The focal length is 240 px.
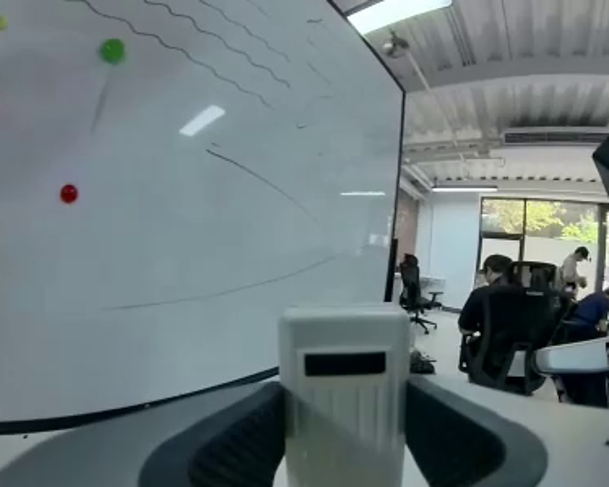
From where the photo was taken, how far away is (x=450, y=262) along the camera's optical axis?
435.0cm

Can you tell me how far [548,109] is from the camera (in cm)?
172.2

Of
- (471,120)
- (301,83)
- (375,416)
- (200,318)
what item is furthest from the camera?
(471,120)

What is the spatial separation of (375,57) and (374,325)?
2.825 feet

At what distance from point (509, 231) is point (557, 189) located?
50.48 inches

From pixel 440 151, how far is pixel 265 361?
150.37 inches

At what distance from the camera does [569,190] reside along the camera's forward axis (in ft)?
9.670

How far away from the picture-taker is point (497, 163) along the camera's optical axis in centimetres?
280.7

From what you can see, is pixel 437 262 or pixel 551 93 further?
pixel 437 262

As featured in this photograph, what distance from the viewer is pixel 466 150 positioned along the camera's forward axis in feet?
9.393

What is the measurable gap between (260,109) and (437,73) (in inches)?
95.71

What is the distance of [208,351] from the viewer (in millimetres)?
370

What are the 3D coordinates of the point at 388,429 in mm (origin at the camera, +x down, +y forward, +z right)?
(86, 91, 36)

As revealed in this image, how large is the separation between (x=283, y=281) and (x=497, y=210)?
537.4 centimetres

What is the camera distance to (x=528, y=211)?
12.136 feet

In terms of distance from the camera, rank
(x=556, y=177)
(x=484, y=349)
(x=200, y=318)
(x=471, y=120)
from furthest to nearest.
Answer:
1. (x=556, y=177)
2. (x=471, y=120)
3. (x=484, y=349)
4. (x=200, y=318)

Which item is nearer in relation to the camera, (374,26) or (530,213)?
(374,26)

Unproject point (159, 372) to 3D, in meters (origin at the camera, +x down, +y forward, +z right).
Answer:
(0.183, 0.315, -0.215)

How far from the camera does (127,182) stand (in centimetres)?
28.3

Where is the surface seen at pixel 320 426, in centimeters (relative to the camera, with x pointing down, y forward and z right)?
(8.3, 9.6, 0.5)

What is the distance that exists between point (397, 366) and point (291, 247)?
0.396m

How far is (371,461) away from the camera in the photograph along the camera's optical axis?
0.091 metres

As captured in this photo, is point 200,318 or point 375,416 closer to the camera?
point 375,416
